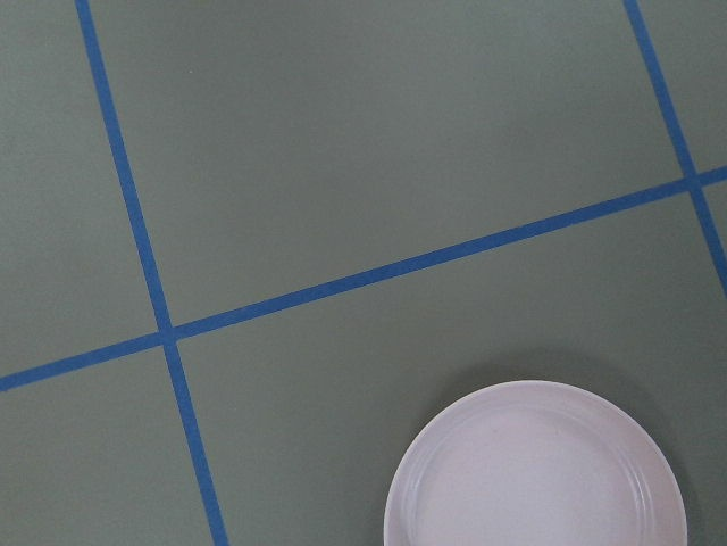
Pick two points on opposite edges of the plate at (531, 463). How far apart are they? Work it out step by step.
Physical size ≈ 17.7 cm
Edges: (400, 463), (667, 463)
Size in the image = 667 - 400 = 267 px
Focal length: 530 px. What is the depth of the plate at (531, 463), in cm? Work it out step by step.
Depth = focal length · physical size / size in the image = 530 · 17.7 / 267 = 35.1 cm
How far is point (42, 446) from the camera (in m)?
0.38
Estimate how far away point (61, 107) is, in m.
0.40
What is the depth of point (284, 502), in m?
0.37
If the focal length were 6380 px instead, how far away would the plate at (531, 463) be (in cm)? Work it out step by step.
Depth = focal length · physical size / size in the image = 6380 · 17.7 / 267 = 422.9 cm
